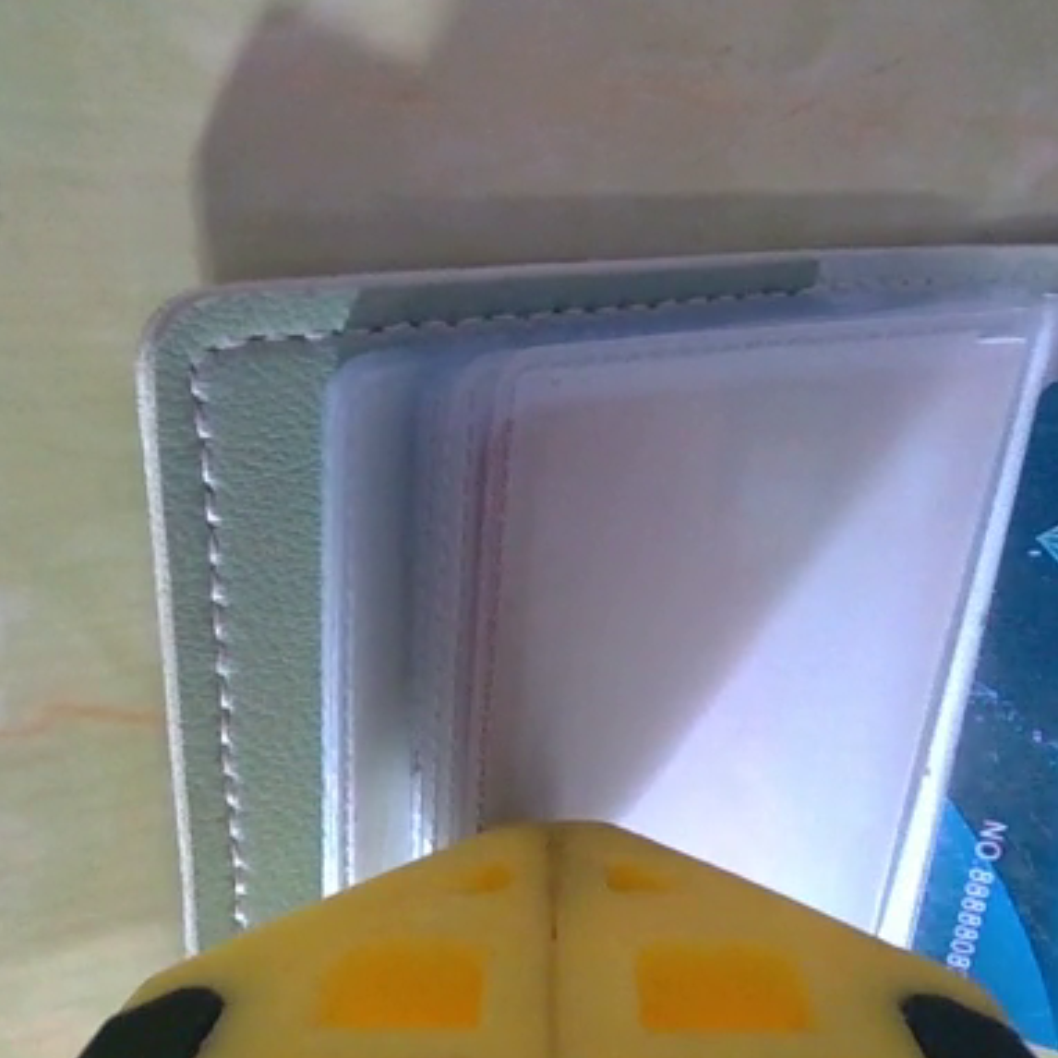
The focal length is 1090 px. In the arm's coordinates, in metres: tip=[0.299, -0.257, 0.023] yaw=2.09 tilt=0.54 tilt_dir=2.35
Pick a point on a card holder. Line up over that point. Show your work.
Card holder: at (627, 544)
Where the gripper would land: (555, 812)
Offset right in the image ≈ 0.006 m
Offset up in the image ≈ 0.025 m
Image right, in the arm's axes = (cos(yaw), sin(yaw)) = (cos(2.09), sin(2.09)) = (-0.496, 0.868)
Image up, in the arm's axes = (-sin(yaw), cos(yaw)) = (-0.868, -0.496)
Move = offset right × image right + offset up × image up = 0.006 × (-0.496, 0.868) + 0.025 × (-0.868, -0.496) = (-0.025, -0.007) m
Goal = tip + move = (0.299, -0.257) + (-0.025, -0.007) = (0.274, -0.264) m
Distance to move = √((-0.025)² + (-0.007)²) = 0.026 m
Already lined up (within 0.02 m)? 0.026 ≥ 0.02, so no
